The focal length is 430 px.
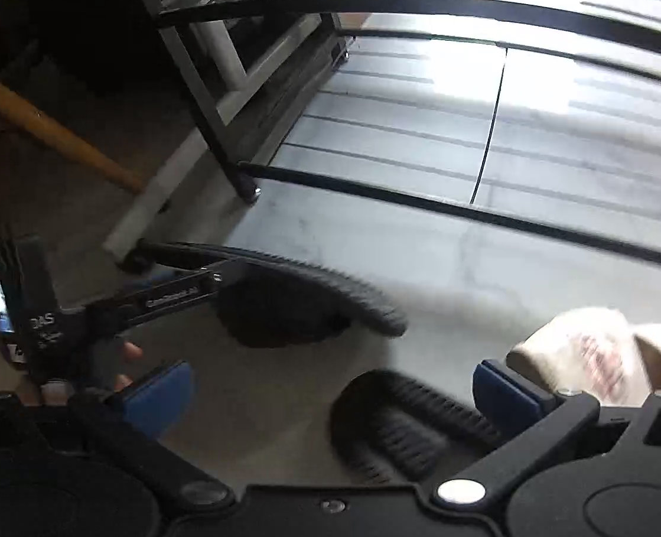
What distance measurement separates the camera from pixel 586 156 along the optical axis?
44.1 centimetres

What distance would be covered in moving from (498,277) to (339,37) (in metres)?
0.427

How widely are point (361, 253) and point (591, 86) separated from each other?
0.407 m

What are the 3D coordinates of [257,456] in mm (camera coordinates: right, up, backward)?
(-64, -164, -360)

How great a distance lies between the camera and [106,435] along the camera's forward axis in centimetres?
6.9

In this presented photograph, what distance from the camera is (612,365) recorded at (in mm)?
267

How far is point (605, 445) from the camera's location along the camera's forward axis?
7.5 cm

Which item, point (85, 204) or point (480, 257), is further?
point (85, 204)

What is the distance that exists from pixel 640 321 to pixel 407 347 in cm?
22.5

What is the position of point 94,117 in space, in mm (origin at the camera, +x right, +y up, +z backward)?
(-459, 292, -737)

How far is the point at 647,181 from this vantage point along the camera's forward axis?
0.406 metres

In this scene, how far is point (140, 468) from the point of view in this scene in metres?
0.061

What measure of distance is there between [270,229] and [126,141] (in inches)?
14.13

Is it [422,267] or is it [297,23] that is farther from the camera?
[297,23]

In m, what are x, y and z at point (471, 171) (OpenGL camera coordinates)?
(0.156, 0.107, -0.466)

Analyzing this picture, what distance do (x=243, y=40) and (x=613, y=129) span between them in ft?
1.659

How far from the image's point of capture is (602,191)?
414mm

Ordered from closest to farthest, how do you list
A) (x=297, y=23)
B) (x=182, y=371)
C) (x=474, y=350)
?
(x=182, y=371)
(x=474, y=350)
(x=297, y=23)

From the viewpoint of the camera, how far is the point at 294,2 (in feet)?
0.855

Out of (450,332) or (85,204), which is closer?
(450,332)

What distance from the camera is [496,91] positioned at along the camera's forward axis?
0.526m

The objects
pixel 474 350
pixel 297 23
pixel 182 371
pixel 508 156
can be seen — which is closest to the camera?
pixel 182 371
